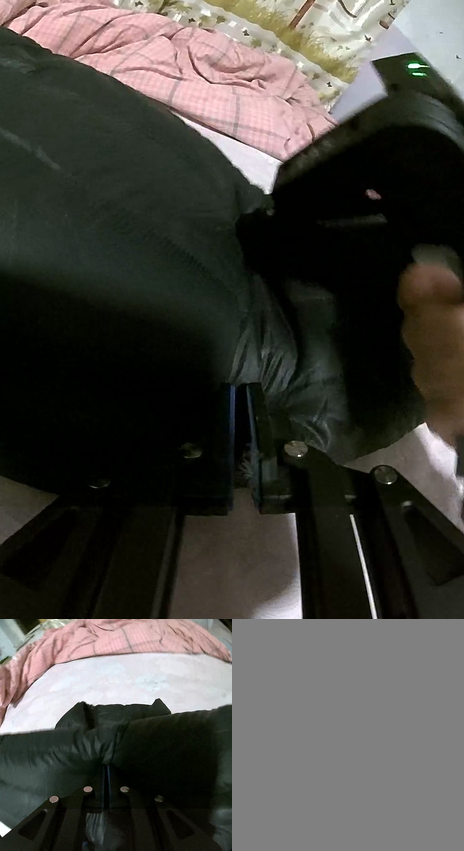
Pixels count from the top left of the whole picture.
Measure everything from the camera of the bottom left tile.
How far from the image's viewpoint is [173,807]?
56mm

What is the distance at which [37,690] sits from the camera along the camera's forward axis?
307 mm

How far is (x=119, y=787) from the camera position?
80mm

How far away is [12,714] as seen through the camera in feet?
0.970

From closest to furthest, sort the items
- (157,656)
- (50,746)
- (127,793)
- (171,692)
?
(127,793)
(50,746)
(171,692)
(157,656)

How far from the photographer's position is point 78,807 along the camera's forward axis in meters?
0.056

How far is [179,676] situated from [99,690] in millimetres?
189

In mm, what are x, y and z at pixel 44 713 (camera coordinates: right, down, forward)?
(-178, -55, 229)

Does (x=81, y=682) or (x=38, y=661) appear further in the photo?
(x=38, y=661)

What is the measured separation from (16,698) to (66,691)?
33.1cm

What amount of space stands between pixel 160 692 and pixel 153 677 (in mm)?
49

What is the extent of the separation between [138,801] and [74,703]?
8.58 inches

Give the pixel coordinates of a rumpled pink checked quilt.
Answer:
[106,640]

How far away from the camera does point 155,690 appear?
0.190 meters

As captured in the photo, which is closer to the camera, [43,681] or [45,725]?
[45,725]

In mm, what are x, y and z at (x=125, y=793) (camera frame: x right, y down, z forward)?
(8, 43, 73)

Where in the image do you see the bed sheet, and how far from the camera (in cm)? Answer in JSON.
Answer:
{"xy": [124, 681], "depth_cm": 21.7}

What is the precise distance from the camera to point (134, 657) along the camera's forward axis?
256mm

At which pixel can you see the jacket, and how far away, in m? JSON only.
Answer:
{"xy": [52, 754], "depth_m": 0.101}

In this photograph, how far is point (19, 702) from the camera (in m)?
0.322
